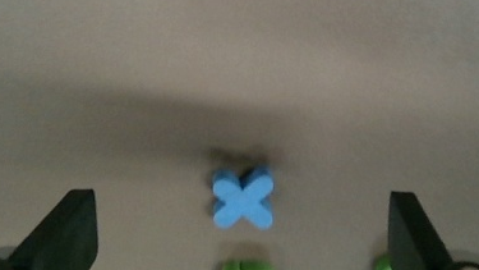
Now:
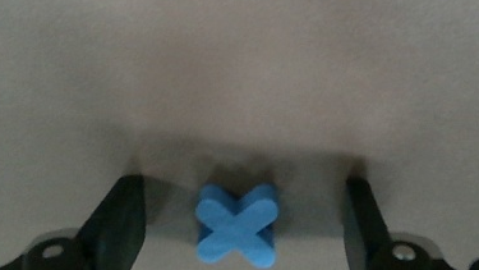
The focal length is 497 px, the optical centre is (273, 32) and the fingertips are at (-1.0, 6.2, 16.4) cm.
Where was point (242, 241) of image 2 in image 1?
[249, 209]
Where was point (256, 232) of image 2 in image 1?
[258, 201]
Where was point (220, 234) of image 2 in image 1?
[230, 206]
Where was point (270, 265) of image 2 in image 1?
[269, 226]
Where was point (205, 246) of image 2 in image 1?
[219, 215]
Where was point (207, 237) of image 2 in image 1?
[221, 208]
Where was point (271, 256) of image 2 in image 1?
[270, 219]
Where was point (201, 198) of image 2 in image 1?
[215, 179]
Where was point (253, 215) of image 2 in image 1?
[256, 189]
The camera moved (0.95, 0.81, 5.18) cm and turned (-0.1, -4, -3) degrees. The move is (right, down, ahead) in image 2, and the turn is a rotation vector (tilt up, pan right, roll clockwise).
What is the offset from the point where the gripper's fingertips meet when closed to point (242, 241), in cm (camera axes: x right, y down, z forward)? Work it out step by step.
In image 1: (249, 209)
Lens distortion: small
Corrected for the turn = (249, 209) rotated by (0.1, 4, 3) degrees = (275, 207)
Disparity in y = 207 − 241 = -34 px
Pixels from centre = 207 − 32 = 175 px
Depth = (focal length × move down − pixels from centre × move ahead) ÷ disparity = (497 × 0.81 − 175 × 5.18) ÷ (-34) = (402.57 − 906.5) ÷ (-34) = -503.93 ÷ (-34) = 14.8 cm
Right of the camera = (x − centre x) × depth ÷ focal length = (242 − 273) × 14.8 ÷ 497 = -0.9 cm
Down from the camera = (y − centre y) × depth ÷ focal length = (241 − 32) × 14.8 ÷ 497 = 6.2 cm
From the fingertips = (right, down, depth) − fingertips = (-0.9, 6.2, 14.8) − (-1.0, 6.2, 16.4) = (0.1, 0.0, -1.6) cm
If I closed now, would that point be between the fingertips? yes
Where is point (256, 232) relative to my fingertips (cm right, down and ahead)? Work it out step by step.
In image 1: (258, 201)
Lens distortion: small
Corrected for the turn = (258, 201) rotated by (0.1, 4, 3) degrees = (284, 200)
Disparity in y = 200 − 232 = -32 px
Pixels from centre = 200 − 32 = 168 px
Depth = (focal length × move down − pixels from centre × move ahead) ÷ disparity = (497 × 0.81 − 168 × 5.18) ÷ (-32) = (402.57 − 870.24) ÷ (-32) = -467.67 ÷ (-32) = 14.6 cm
Right of the camera = (x − centre x) × depth ÷ focal length = (256 − 273) × 14.6 ÷ 497 = -0.5 cm
Down from the camera = (y − centre y) × depth ÷ focal length = (232 − 32) × 14.6 ÷ 497 = 5.9 cm
From the fingertips = (right, down, depth) − fingertips = (-0.5, 5.9, 14.6) − (-1.0, 6.2, 16.4) = (0.5, -0.3, -1.8) cm
If I closed now, would that point be between the fingertips? yes
